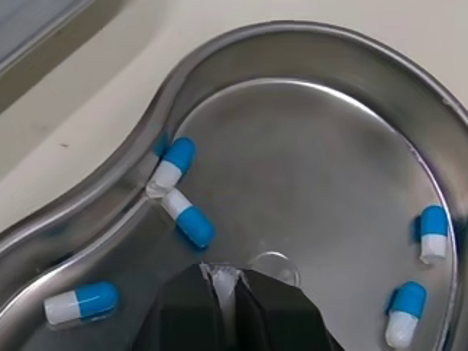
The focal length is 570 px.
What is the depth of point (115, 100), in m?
0.184
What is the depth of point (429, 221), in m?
0.177
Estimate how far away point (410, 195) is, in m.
0.189
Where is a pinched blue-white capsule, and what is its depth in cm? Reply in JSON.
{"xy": [173, 167], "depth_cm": 16.6}
